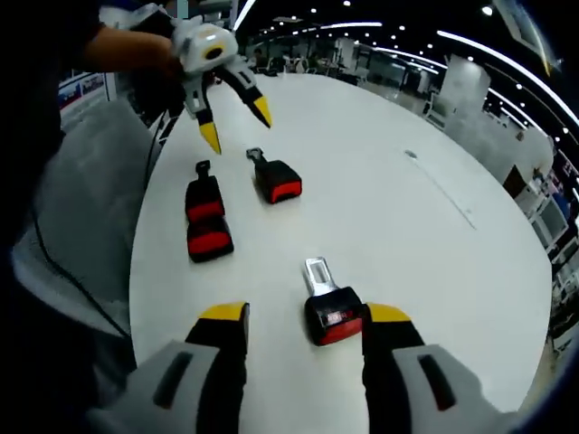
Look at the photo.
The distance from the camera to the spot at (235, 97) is 69 centimeters.
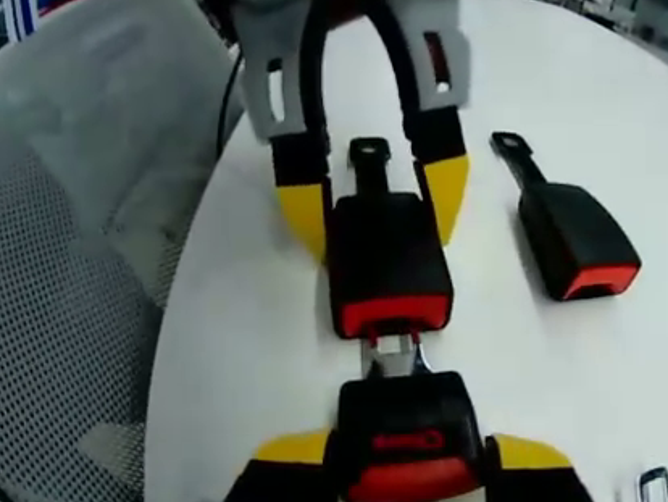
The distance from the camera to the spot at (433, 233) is 15 centimeters.
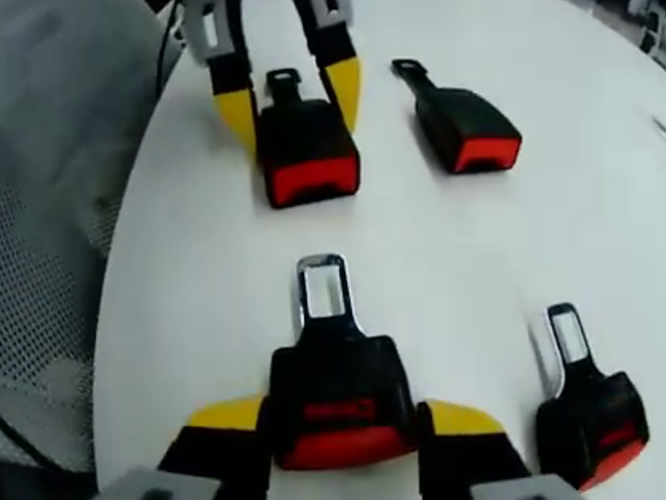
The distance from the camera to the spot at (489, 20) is 41 centimeters.
